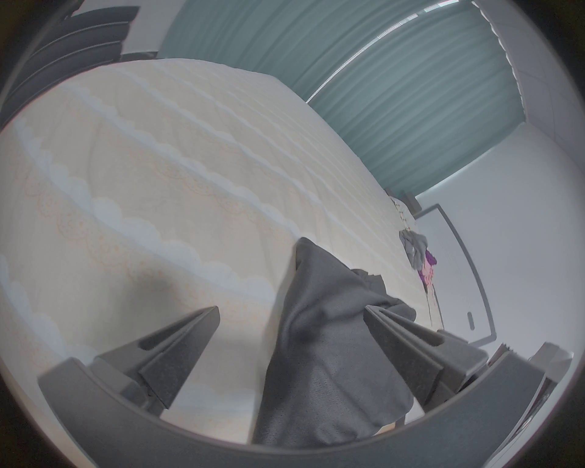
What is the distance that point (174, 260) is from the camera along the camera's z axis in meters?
0.079

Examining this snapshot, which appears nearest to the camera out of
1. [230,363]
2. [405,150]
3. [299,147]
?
[230,363]

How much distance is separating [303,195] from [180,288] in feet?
0.602

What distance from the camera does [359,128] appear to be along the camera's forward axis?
1285 mm

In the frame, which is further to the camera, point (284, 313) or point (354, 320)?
point (354, 320)

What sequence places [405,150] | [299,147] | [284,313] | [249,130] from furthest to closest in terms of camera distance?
1. [405,150]
2. [299,147]
3. [249,130]
4. [284,313]

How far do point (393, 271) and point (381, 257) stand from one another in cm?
8.8

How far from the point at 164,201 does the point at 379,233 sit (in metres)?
0.487

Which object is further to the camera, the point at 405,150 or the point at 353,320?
the point at 405,150

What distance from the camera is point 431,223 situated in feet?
4.495

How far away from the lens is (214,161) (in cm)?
13.3

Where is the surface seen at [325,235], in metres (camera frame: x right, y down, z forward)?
(0.045, 0.001, 0.211)

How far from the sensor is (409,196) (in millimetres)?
1678

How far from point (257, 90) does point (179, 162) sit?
45.0 centimetres

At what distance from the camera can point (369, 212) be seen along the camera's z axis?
0.455m

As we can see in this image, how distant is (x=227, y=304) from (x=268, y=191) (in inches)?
4.74

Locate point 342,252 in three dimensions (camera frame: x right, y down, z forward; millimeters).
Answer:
(73, 26, 224)

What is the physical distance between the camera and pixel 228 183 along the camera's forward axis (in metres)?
0.133

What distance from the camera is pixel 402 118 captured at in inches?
43.06

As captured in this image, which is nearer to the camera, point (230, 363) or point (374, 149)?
point (230, 363)

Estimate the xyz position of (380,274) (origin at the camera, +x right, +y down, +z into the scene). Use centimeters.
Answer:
(18.4, 8.3, 30.1)

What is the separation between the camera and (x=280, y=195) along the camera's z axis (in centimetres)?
17.9

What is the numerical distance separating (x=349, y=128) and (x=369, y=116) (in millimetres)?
221
